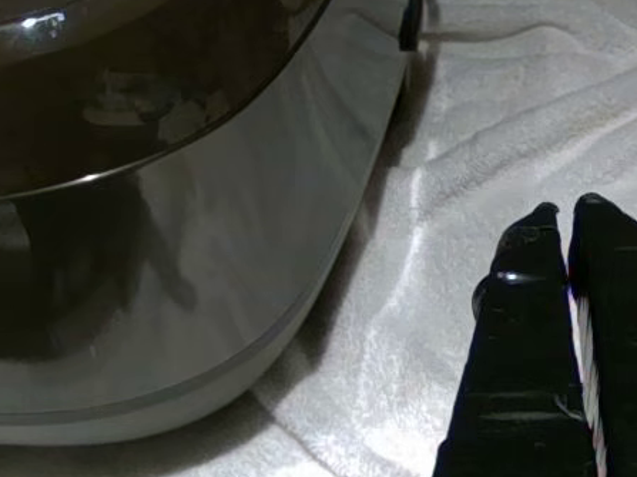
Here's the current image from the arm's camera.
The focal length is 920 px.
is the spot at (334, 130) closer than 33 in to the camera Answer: Yes.
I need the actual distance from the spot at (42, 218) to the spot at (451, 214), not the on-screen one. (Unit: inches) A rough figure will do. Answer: About 9 in.
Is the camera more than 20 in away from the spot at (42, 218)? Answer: No.
